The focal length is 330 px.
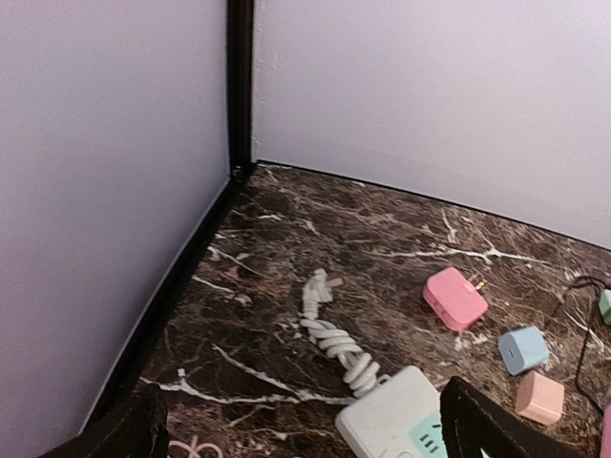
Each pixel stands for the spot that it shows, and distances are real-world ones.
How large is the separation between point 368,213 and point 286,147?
174 millimetres

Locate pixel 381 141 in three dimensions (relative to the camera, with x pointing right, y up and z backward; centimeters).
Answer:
(12.3, 12.9, -45.8)

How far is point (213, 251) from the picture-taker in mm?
353

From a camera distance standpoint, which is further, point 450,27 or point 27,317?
point 450,27

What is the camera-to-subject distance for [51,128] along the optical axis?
0.541 feet

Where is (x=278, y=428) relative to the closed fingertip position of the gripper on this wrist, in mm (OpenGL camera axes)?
(-17, -101, -131)

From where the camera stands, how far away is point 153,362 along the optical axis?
0.252 metres

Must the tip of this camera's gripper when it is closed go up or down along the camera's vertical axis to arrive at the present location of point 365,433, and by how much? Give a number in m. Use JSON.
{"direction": "down", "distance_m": 0.090}

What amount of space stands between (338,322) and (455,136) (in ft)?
1.030

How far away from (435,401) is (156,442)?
8.40 inches

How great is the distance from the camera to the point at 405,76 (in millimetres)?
385

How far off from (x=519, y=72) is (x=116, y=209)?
49.8cm

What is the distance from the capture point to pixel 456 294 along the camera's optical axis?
31.3 centimetres

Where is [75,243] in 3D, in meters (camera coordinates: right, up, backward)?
(-0.168, -0.010, -0.210)

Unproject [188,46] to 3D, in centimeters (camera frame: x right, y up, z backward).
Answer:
(-11.7, 19.7, -30.1)

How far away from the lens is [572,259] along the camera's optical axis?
0.391 m

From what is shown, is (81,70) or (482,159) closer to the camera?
(81,70)

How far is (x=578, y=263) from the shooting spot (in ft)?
1.261

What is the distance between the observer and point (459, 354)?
0.279 m

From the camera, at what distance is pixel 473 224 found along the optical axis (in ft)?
1.396

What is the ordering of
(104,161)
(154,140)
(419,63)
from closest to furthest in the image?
(104,161)
(154,140)
(419,63)

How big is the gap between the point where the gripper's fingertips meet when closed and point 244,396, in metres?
0.175

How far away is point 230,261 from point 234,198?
0.109 m

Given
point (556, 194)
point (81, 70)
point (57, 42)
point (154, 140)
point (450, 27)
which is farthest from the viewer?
point (556, 194)

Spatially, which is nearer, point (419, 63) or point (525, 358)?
point (525, 358)

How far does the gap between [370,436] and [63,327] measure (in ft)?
0.801

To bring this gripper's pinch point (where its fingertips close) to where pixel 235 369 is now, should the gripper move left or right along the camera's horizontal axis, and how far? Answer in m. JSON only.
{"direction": "left", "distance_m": 0.055}
